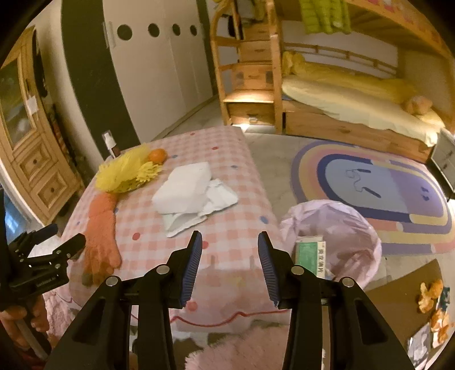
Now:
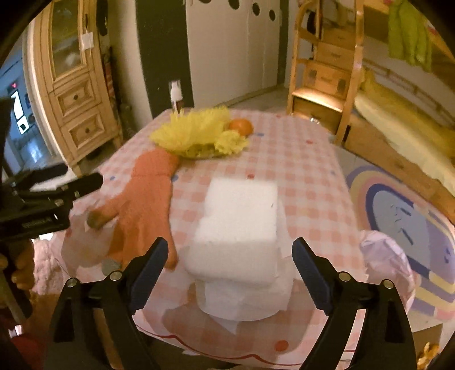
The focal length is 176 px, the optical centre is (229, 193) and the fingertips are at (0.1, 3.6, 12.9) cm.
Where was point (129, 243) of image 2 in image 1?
[94, 261]
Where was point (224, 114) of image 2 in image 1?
[142, 150]
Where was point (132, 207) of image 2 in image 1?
[92, 237]
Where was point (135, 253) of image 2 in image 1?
[98, 265]
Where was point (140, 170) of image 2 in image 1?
[93, 212]
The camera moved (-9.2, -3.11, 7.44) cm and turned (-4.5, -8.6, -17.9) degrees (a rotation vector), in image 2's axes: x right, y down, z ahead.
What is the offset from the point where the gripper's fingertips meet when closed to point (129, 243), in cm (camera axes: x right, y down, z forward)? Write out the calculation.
In image 1: (94, 261)
Lens distortion: large, but it has little effect on this depth
With the camera's turn undone = (94, 261) rotated by (4.5, 8.6, 17.9) degrees = (123, 205)
Shift in y = 205 - 243 = -38 px
Pixels from centre = 205 - 193 = 12 px
Depth = (focal length × move down - pixels from centre × move ahead) / shift = (176 × (-3.11) - 12 × 7.44) / (-38) = (-547.36 - 89.28) / (-38) = -636.64 / (-38) = 16.8 cm
Right of the camera ≈ -11.2 cm
Down from the camera ≈ 5.5 cm
Offset = (right, down, depth) - fingertips = (-11.2, 5.5, 16.8) - (0.1, 3.6, 12.9) = (-11.3, 1.9, 3.9) cm
Would the fingertips close on that exact spot? no
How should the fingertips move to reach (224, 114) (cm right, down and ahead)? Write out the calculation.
In image 1: (142, 150)
Lens distortion: too large to triangulate
Depth ≈ 26.9 cm
Right of the camera ≈ -0.8 cm
Down from the camera ≈ -13.1 cm
Offset = (right, down, depth) - fingertips = (-0.8, -13.1, 26.9) - (0.1, 3.6, 12.9) = (-0.9, -16.7, 14.0) cm
Would the fingertips close on that exact spot? no
